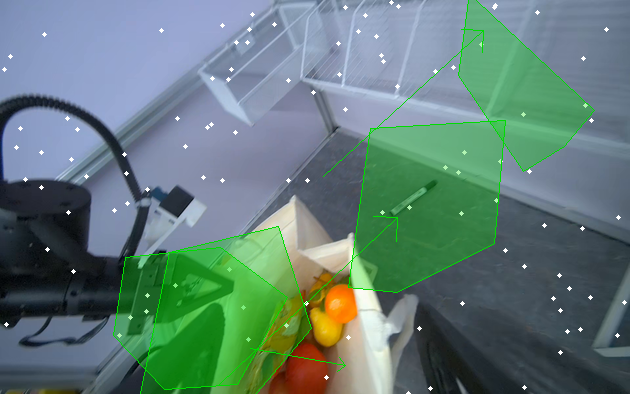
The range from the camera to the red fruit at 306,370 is 36.0 cm.
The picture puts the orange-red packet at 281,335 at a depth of 36.3 cm.
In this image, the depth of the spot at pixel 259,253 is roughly 33.0 cm.
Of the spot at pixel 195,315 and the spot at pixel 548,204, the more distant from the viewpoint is the spot at pixel 548,204.
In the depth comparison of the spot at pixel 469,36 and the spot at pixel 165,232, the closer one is the spot at pixel 165,232.
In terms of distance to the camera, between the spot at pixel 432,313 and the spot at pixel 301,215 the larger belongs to the spot at pixel 301,215.
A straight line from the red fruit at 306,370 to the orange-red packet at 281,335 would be 6.4 cm long.
